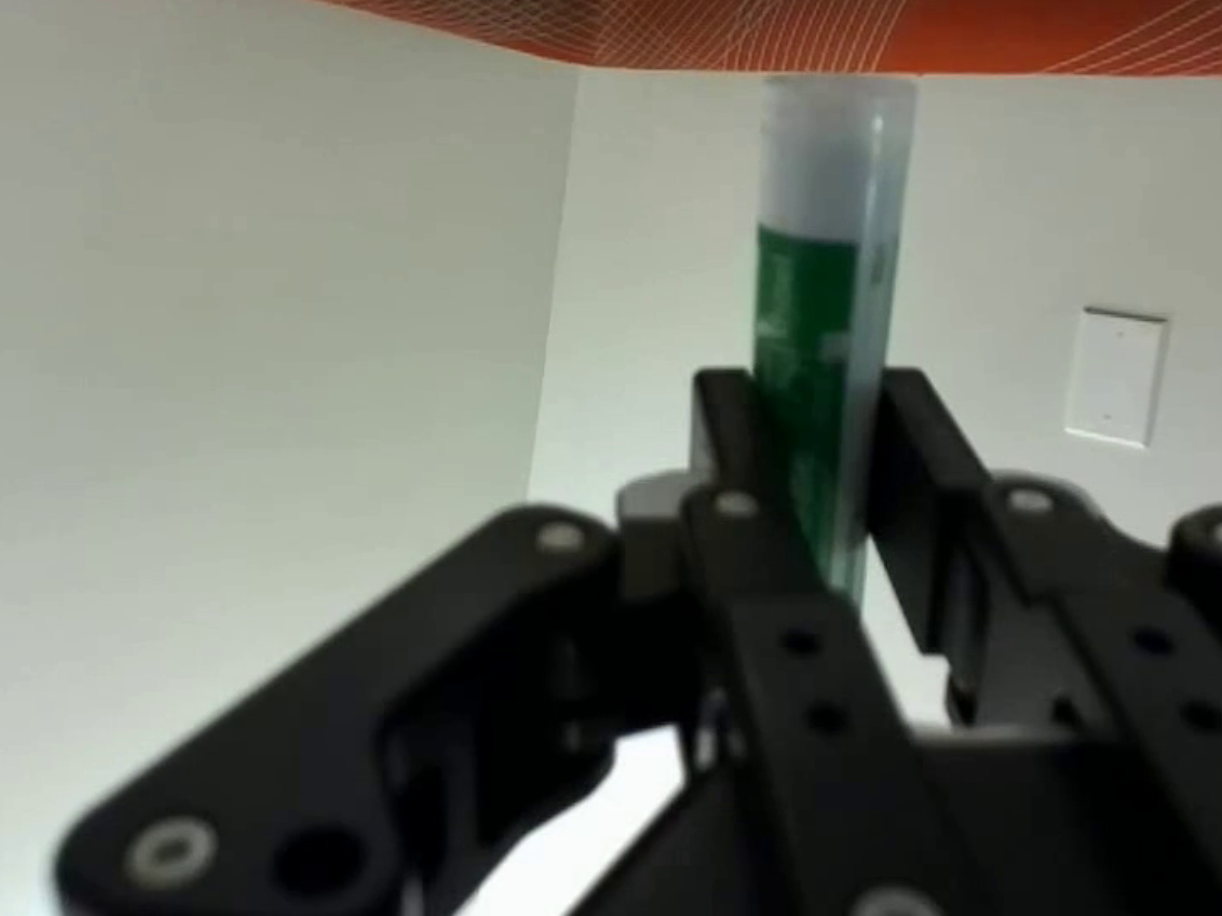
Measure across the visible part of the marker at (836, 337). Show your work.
Real size ≈ 1.7 cm
Edges: (752, 331), (888, 342)
Apparent size = sqrt((888 - 752)^2 + (342 - 331)^2) = 136 px
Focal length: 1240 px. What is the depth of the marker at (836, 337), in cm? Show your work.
Distance = focal length * real size / apparent size = 1240 * 1.7 / 136 = 15.5 cm
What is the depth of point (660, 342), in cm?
159.9
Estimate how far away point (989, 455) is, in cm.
132.2
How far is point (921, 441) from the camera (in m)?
0.143
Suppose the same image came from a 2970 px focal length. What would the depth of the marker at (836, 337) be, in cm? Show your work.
Distance = focal length * real size / apparent size = 2970 * 1.7 / 136 = 37.1 cm
